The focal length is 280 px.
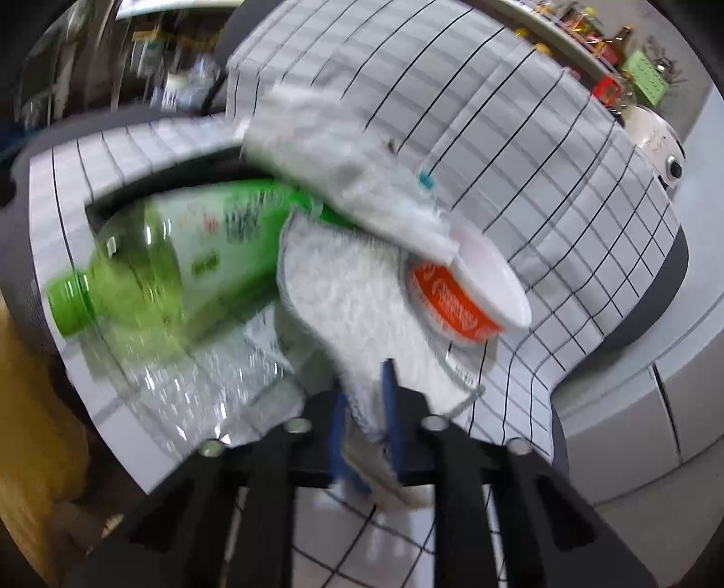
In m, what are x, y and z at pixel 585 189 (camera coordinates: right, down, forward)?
(0.265, -0.137, 0.229)

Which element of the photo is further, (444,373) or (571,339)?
(571,339)

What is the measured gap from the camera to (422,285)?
0.243 meters

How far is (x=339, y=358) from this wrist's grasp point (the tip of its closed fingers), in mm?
16

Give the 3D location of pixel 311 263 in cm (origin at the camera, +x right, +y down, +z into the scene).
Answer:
(-2.7, -2.4, 15.2)

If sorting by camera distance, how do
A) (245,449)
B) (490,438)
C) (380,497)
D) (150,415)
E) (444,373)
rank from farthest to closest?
1. (490,438)
2. (444,373)
3. (380,497)
4. (150,415)
5. (245,449)

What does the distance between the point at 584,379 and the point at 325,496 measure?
556 millimetres

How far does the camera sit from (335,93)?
0.264m

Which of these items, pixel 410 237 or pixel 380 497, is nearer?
pixel 380 497

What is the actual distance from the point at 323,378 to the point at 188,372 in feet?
0.263

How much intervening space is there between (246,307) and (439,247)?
13.2 centimetres

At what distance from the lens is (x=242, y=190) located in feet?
0.455

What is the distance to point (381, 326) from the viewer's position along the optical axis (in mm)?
164

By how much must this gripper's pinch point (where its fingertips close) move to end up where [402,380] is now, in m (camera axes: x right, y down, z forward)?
(0.021, 0.004, 0.017)

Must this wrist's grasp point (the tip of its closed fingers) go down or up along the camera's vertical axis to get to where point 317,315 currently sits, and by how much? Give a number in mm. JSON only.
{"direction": "up", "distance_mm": 31}

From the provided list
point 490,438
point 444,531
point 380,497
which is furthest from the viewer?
point 490,438

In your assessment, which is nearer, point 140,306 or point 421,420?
point 421,420

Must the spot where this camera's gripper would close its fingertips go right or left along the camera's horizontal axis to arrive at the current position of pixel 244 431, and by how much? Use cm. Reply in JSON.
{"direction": "left", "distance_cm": 6.2}

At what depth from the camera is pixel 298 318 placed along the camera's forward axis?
0.447 feet

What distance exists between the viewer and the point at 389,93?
249 mm

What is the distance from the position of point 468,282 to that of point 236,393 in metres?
0.180

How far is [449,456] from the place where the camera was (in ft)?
0.206

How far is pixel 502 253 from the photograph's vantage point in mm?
304

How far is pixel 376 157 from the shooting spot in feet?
0.546

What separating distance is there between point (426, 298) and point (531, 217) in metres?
0.172

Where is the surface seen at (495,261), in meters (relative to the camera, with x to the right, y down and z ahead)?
(0.159, -0.052, 0.302)

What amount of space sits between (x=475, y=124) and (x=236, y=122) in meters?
0.360
